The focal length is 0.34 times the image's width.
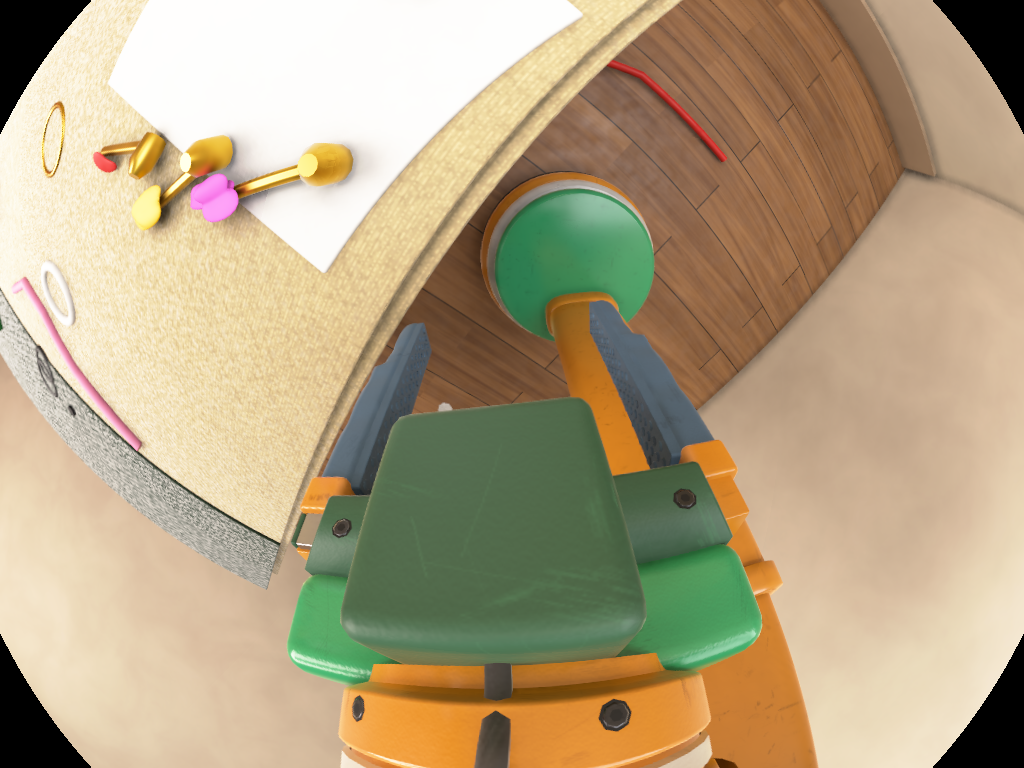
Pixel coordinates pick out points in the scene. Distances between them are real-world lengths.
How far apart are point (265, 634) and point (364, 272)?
1986mm

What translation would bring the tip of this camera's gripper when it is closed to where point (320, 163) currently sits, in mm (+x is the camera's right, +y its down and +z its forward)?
(-74, -59, -65)

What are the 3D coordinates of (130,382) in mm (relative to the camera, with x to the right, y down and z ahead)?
(-372, -1, 184)

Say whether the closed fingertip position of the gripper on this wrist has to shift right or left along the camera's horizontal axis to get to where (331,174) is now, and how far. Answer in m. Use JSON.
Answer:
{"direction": "left", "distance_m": 0.072}

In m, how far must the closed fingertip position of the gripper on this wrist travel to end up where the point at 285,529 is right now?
0.35

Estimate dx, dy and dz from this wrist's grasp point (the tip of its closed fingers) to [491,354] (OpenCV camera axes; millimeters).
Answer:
(-59, -60, 856)

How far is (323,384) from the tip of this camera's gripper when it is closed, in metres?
0.12

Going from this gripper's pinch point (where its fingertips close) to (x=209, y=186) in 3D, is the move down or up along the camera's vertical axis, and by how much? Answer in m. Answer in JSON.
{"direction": "up", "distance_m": 0.068}

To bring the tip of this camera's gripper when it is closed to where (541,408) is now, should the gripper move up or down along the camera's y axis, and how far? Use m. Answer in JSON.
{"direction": "down", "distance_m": 0.032}

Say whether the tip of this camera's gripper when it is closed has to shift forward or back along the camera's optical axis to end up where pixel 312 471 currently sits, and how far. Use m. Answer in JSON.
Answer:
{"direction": "forward", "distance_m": 0.085}

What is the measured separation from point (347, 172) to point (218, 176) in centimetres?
7.0

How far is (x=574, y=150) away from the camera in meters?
0.69

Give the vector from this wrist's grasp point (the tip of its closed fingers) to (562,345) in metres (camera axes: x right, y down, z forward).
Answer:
(0.089, -0.038, 0.415)

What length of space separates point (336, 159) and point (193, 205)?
98 mm

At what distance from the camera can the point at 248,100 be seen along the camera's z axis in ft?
0.30

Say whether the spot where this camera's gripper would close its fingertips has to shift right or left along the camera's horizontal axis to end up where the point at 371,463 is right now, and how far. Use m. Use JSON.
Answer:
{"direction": "left", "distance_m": 0.038}

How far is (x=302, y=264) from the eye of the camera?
0.492 ft

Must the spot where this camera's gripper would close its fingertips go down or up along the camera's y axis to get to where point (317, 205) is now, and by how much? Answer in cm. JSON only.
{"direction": "up", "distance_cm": 5.8}

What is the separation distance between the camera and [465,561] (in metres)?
0.03

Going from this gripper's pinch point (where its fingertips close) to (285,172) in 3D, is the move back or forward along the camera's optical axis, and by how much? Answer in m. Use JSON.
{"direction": "back", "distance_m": 0.053}
